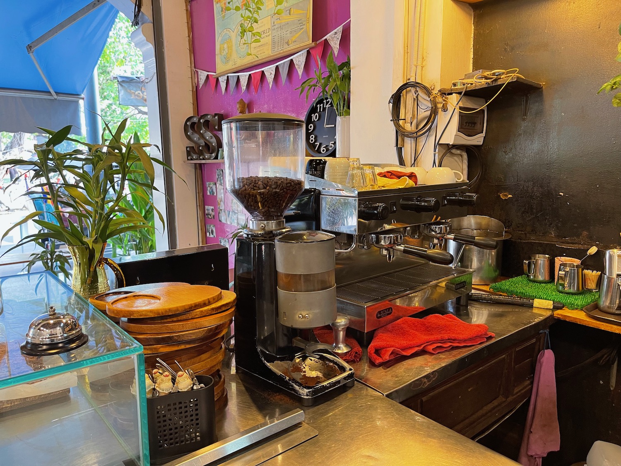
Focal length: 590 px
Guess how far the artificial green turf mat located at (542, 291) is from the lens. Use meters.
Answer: 1.775 m
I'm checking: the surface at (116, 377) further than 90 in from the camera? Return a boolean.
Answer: false
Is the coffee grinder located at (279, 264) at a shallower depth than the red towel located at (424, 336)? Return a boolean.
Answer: true
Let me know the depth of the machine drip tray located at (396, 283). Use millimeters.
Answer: 1580 mm
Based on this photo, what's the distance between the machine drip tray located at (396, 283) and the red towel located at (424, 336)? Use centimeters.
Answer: 18.7 cm
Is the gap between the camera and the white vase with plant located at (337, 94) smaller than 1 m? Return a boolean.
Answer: false
